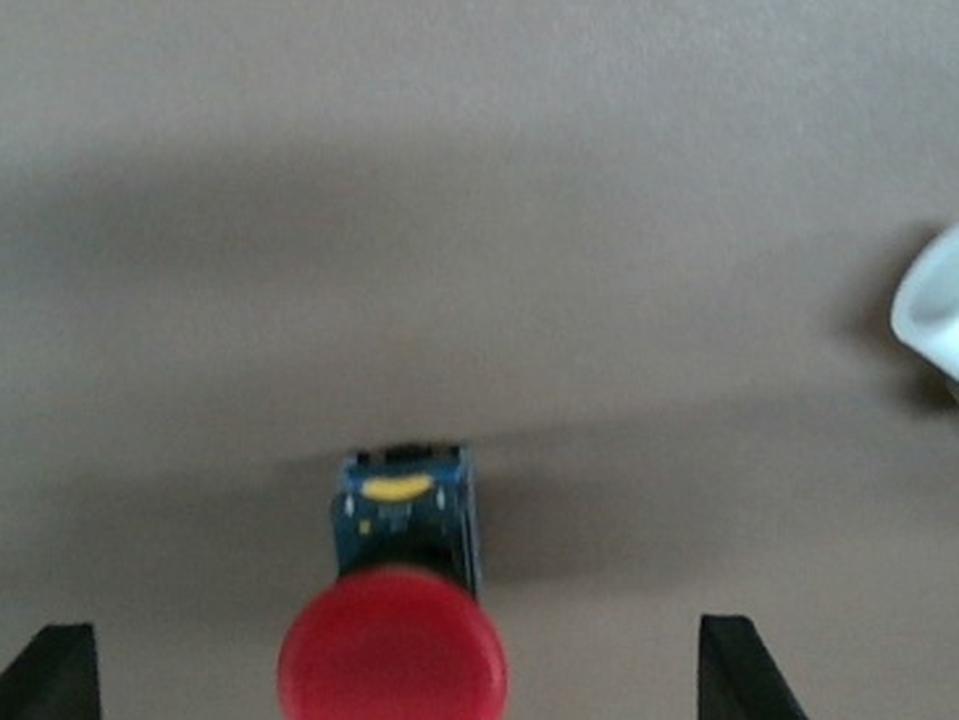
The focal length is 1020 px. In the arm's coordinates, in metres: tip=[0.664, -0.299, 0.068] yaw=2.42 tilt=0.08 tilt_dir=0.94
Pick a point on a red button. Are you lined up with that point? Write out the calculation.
Red button: pixel (392, 660)
Going straight down, the gripper lands at: (405, 628)
Offset right in the picture ≈ -0.003 m
Offset up in the picture ≈ -0.006 m
Picture right, in the arm's axes = (cos(yaw), sin(yaw)) = (cos(2.42), sin(2.42)) = (-0.751, 0.661)
Picture up, in the arm's axes = (-sin(yaw), cos(yaw)) = (-0.661, -0.751)
Move = offset right × picture right + offset up × picture up = -0.003 × (-0.751, 0.661) + (-0.006) × (-0.661, -0.751) = (0.006, 0.003) m
New position = tip + move = (0.664, -0.299) + (0.006, 0.003) = (0.670, -0.296) m
Distance to move = √(0.006² + 0.003²) = 0.007 m
Lined up (within 0.02 m)? 0.007 < 0.02, so yes
